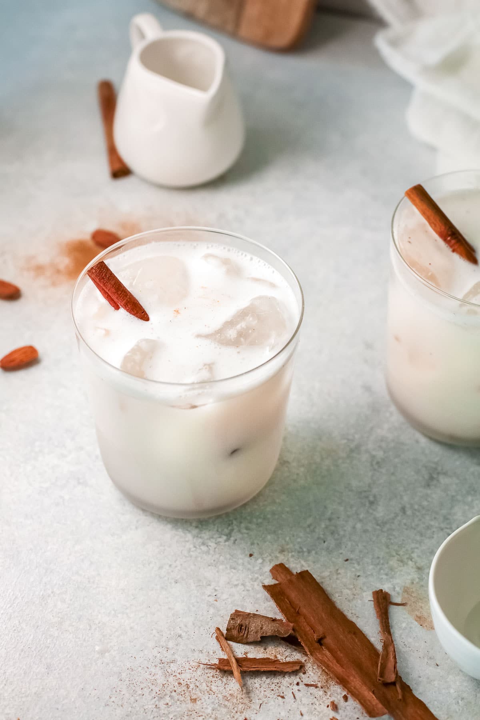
**Please work out how wide the broken cinnamon bark piece located at (258,665) is. Report lengths in inches. Format: JSON**
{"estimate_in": 0.2}

**Tell me the width of the milky white drink located at (191,369) in the real world. Report lengths in inches. Format: JSON**
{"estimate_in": 3.1}

**How far should the jaws open to grab the white ceramic pitcher located at (177,107)? Report lengths in inches. Format: JSON**
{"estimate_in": 2.7}

**Width of the clear drinking glass located at (192,417) please. Report lengths in inches. Format: JSON**
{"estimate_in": 2.9}

